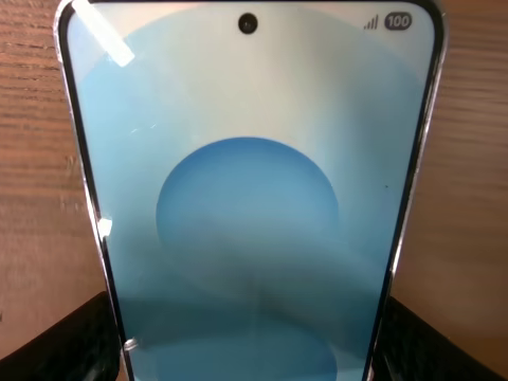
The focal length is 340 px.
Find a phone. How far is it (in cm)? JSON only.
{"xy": [252, 104], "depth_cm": 6.6}
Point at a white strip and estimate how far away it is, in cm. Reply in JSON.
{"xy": [96, 24], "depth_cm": 6.1}
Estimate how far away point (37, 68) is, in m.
0.091
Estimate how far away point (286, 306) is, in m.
0.085
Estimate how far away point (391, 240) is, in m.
0.078
